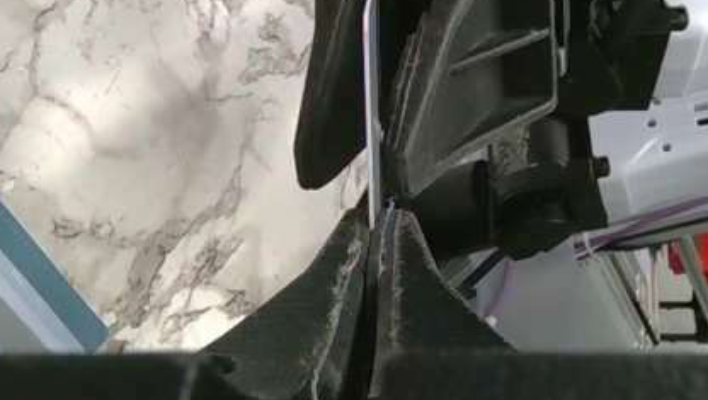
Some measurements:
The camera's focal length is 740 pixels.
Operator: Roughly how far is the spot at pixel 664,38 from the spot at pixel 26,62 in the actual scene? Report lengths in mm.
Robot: About 275 millimeters.
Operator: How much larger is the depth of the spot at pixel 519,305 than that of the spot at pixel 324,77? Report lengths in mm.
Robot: The spot at pixel 519,305 sits 475 millimeters further back.
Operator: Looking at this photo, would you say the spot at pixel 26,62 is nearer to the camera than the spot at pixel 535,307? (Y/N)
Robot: Y.
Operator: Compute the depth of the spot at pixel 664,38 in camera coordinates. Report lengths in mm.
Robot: The depth is 314 millimeters.
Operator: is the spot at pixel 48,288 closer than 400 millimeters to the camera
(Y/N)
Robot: Y.
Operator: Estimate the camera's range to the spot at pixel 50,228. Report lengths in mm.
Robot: It's roughly 305 millimeters from the lens.
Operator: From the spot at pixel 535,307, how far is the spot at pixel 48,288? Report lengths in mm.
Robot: Close to 497 millimeters.
